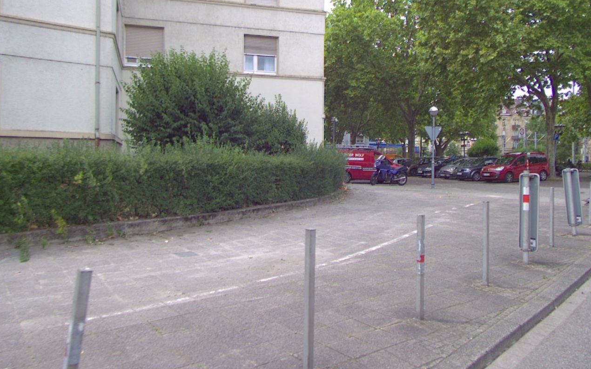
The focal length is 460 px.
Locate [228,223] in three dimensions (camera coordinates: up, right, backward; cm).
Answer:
(-69, -125, -865)

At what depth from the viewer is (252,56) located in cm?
2076

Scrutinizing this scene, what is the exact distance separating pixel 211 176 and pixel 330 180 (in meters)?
5.52

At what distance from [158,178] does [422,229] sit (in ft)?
15.9

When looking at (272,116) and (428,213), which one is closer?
(428,213)

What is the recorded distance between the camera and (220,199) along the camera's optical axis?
9.15 metres

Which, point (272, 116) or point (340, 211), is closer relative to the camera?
point (340, 211)

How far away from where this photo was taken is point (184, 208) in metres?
8.61

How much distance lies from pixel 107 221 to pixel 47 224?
87cm

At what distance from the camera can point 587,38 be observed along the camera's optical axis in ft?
87.7

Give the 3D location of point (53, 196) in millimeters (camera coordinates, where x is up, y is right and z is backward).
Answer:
(-182, -3588, -6697)

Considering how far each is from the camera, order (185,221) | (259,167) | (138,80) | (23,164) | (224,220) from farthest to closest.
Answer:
(138,80) → (259,167) → (224,220) → (185,221) → (23,164)

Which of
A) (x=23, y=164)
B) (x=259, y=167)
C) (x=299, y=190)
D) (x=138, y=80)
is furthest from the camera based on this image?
(x=299, y=190)

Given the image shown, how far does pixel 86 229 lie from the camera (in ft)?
22.8

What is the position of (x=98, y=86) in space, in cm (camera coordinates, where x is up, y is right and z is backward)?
(280, -586, -1331)

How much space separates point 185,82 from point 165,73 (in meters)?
0.99

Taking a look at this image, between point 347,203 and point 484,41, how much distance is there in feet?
54.0

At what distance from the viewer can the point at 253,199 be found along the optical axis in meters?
10.3

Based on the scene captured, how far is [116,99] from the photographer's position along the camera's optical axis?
50.3ft

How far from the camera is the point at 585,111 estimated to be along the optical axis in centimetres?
4575

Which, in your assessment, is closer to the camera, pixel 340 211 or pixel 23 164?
pixel 23 164

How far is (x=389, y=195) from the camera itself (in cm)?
1447

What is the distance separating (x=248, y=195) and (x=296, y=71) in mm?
11845
